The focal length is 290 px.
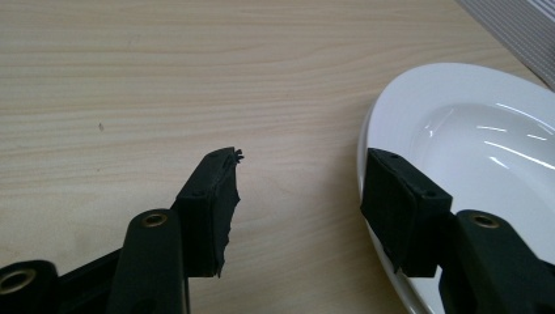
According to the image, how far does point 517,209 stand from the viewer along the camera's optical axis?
0.602 ft

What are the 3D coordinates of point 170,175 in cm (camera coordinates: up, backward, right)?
(-1.1, -16.0, -6.0)

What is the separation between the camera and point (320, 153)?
0.189m

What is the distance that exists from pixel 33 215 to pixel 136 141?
60 millimetres

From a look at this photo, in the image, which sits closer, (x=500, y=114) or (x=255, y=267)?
(x=255, y=267)

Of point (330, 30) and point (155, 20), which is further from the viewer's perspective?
point (330, 30)

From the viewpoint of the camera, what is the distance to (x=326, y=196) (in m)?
0.173

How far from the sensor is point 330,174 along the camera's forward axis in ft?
0.598

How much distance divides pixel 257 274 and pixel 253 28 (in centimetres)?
20.3

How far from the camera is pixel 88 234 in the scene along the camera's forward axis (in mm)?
136

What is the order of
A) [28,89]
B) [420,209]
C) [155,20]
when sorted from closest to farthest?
[420,209], [28,89], [155,20]

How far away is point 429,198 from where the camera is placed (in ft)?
0.235

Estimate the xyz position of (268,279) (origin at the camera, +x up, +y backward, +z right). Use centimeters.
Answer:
(-6.1, -14.1, -0.4)

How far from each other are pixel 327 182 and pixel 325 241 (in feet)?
0.124

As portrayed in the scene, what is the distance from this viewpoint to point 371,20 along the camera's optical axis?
11.75 inches

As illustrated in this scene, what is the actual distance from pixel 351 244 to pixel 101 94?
179 millimetres

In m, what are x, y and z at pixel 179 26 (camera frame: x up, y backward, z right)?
(0.106, -0.230, -0.079)

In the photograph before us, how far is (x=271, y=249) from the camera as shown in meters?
0.149

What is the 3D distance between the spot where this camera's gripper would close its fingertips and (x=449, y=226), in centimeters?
5.5

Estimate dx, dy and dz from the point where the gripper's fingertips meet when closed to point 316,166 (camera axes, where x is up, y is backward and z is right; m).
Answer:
(0.001, -0.070, 0.015)

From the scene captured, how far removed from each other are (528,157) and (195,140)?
0.233m

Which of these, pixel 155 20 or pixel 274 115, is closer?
pixel 274 115

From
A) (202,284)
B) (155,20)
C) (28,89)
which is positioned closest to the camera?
(202,284)

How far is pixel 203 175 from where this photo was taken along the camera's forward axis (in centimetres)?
7.3

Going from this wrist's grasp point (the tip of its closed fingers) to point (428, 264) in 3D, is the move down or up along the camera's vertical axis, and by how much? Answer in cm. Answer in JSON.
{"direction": "down", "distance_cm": 2.2}

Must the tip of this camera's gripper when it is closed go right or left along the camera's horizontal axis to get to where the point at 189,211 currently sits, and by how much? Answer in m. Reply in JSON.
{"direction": "left", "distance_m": 0.030}

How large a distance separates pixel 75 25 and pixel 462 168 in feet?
0.963
